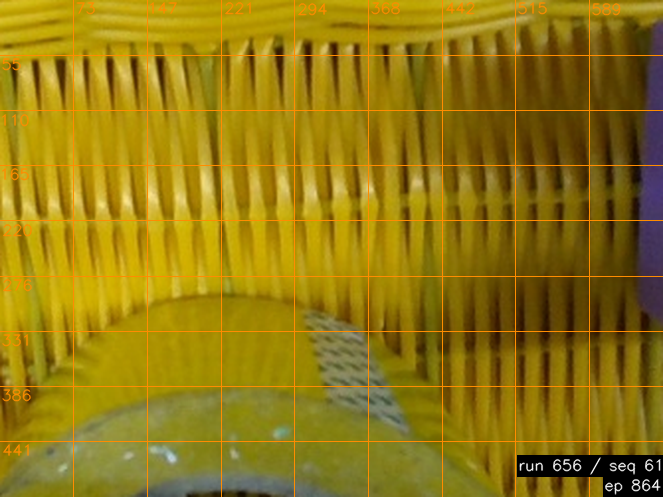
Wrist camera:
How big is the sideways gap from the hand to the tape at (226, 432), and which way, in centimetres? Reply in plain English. 1.0cm to the right to line up with the tape at (226, 432).
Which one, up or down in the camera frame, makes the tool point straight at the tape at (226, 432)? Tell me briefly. Up in the wrist-cam view.
